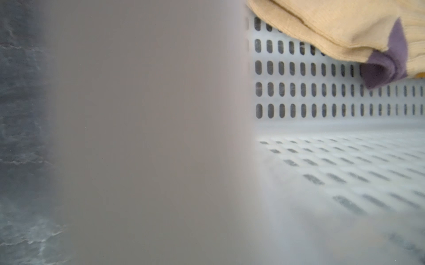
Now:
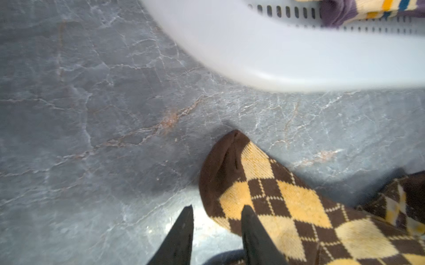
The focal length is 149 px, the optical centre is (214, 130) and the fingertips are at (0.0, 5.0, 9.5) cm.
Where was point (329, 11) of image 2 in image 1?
[373, 74]
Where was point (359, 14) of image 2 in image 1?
[409, 75]
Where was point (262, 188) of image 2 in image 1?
out of view
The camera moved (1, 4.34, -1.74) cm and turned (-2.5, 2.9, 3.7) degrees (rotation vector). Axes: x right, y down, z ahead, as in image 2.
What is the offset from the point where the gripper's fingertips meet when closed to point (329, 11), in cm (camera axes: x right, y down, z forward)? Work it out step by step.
Same point in image 1: (373, 74)
Lens distortion: small, but non-square pixels can throw off triangulation
Depth ≈ 13.7 cm
Right of the camera ≈ 10.6 cm
Down from the camera ≈ -10.3 cm
Offset = (right, down, depth) - fingertips = (10.6, -10.3, 13.7) - (0.0, 5.0, 9.5) = (10.6, -15.3, 4.2) cm
Between the fingers? no
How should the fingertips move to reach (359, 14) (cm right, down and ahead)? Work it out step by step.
Same point in image 1: (409, 75)
Lens distortion: small, but non-square pixels can throw off triangulation
Depth ≈ 14.5 cm
Right of the camera ≈ 14.2 cm
Down from the camera ≈ -10.7 cm
Offset = (right, down, depth) - fingertips = (14.2, -10.7, 14.5) - (0.0, 5.0, 9.5) = (14.2, -15.7, 5.0) cm
Between the fingers? no
